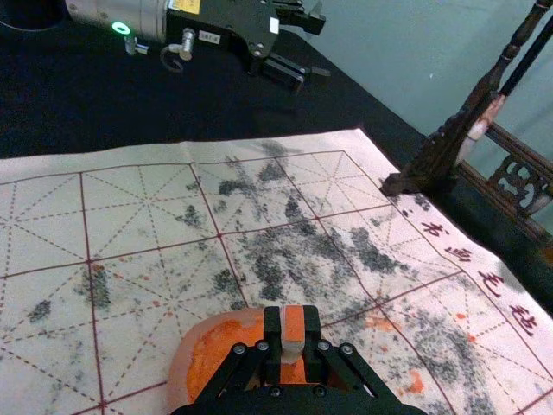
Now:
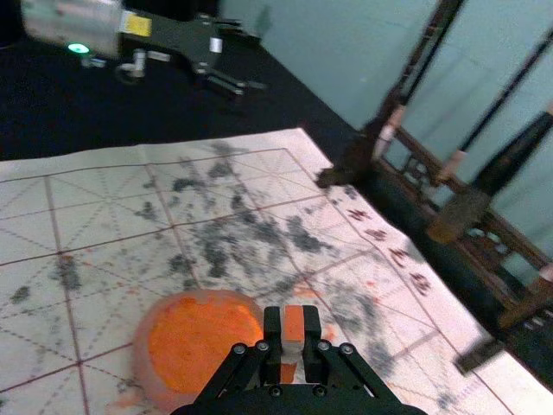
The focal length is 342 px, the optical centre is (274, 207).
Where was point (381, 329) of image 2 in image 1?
[482, 380]
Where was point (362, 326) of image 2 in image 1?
[457, 373]
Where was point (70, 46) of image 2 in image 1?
[113, 25]
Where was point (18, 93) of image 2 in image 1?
[59, 87]
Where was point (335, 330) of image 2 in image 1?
[424, 377]
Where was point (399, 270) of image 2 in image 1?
[495, 300]
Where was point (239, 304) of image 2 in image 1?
hidden
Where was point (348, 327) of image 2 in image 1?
[440, 374]
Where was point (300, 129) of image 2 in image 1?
[359, 130]
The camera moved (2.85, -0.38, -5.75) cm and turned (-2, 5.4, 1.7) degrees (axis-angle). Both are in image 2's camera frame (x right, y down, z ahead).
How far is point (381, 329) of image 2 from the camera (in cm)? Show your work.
Match in image 1: (482, 380)
Lens distortion: small
Corrected for the turn = (482, 380) rotated by (2, -5.4, -1.7) degrees = (442, 352)
Parallax in x = 442 - 381 = 61 px
Pixels from centre = 442 - 274 = 168 px
Depth = (focal length · move right - pixels from centre · move ahead) / parallax = (342 · 2.85 - 168 · (-5.75)) / 61 = (974.7 - (-966)) / 61 = 1940.7 / 61 = 31.8 cm
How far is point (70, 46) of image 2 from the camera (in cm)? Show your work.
Match in image 1: (113, 25)
Lens distortion: small
Corrected for the turn = (113, 25) rotated by (2, -5.4, -1.7) degrees = (62, 5)
Parallax in y = 5 - 46 = -41 px
Pixels from centre = 5 - 207 = -202 px
Depth = (focal length · move down - pixels from centre · move ahead) / parallax = (342 · (-0.38) - (-202) · (-5.75)) / (-41) = (-129.96 - 1161.5) / (-41) = -1291.46 / (-41) = 31.5 cm
